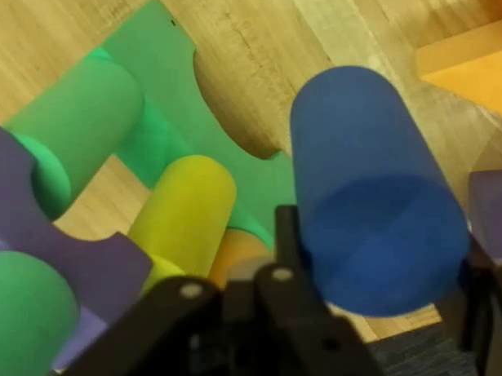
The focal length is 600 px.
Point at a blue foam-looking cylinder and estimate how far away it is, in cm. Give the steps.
Location: (379, 210)
Opposite edges: (298, 210), (440, 171)
Span in pixels = sqrt((440 - 298)^2 + (210 - 171)^2) = 147 px
True span ≈ 3.5 cm
Depth = focal length * true span / span in pixels = 600 * 3.5 / 147 = 14.3 cm
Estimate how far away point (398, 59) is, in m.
0.320
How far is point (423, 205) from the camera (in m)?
0.138
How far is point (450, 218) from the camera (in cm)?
13.9
